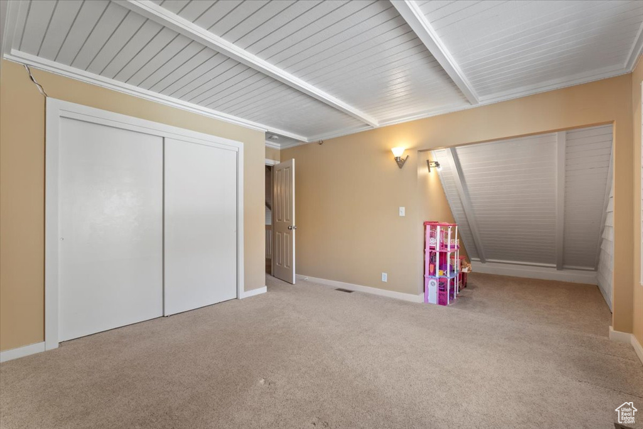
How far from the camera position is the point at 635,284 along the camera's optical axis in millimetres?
2473

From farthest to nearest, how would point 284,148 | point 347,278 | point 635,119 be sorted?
point 284,148, point 347,278, point 635,119

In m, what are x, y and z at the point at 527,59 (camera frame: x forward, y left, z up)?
(2.49, -1.76, 1.32)

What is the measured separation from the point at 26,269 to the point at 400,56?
3.60 m

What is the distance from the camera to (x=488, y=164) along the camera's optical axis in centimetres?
421

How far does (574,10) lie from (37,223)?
4.31 metres

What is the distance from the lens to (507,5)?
1839mm

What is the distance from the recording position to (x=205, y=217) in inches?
144

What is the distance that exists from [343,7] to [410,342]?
267 centimetres

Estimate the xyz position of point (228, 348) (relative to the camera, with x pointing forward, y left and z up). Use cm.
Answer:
(250, 80, -115)

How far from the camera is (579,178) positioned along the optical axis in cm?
382

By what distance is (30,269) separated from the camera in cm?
245

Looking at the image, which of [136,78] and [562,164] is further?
[562,164]

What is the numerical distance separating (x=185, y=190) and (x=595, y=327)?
15.4 ft

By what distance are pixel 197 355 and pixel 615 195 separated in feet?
12.8

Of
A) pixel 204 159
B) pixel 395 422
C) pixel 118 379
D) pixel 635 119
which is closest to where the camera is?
pixel 395 422

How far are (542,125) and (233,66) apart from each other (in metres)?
3.09

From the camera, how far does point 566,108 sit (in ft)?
9.33

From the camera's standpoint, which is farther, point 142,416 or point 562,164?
point 562,164

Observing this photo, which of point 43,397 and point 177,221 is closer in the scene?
point 43,397

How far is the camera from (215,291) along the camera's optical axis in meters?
3.76

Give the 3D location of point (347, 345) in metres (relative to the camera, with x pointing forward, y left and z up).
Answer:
(2.55, -0.23, -1.14)

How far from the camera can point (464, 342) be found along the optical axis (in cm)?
263
